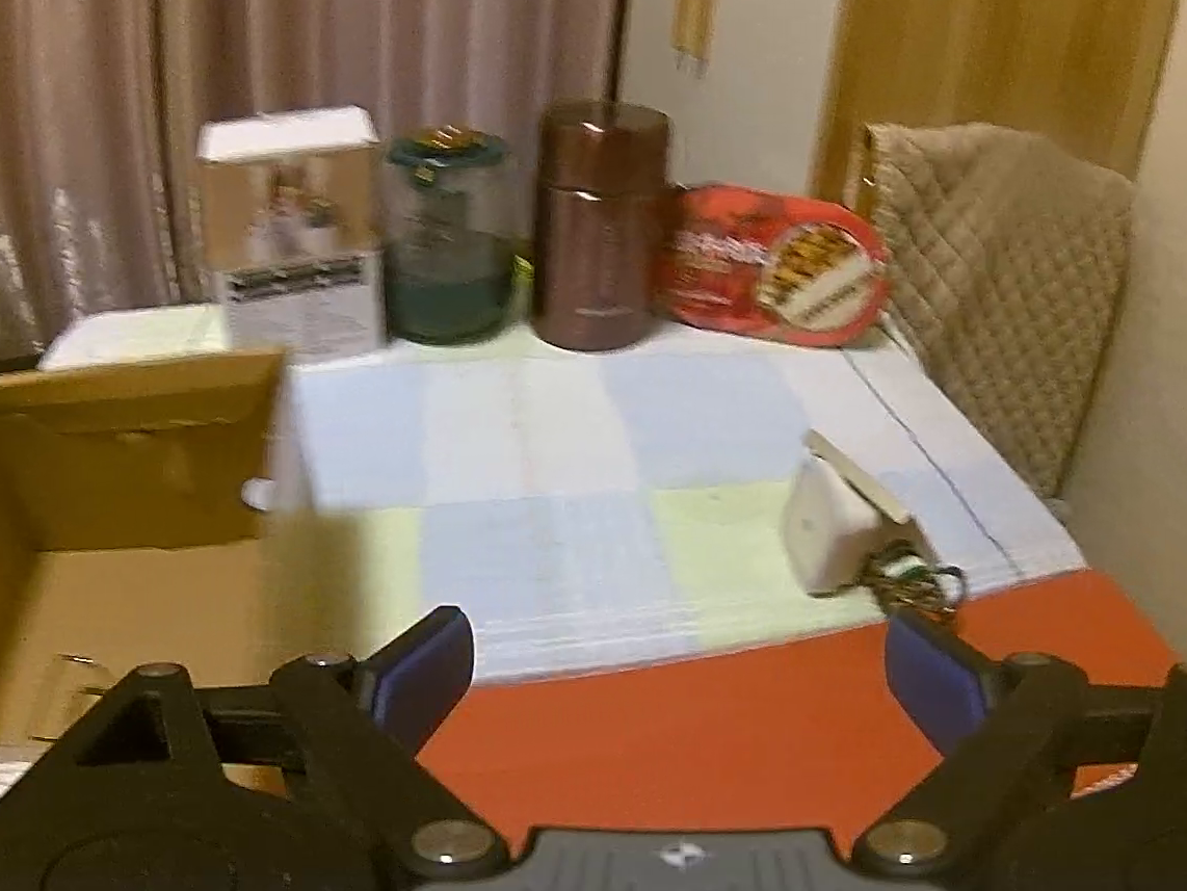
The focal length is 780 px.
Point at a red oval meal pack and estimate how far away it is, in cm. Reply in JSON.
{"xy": [762, 265], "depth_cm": 67.2}
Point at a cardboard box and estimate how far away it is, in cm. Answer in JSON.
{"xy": [288, 200], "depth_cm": 49.6}
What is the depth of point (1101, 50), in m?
0.767
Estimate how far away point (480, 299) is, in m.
0.620
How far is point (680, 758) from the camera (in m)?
0.346
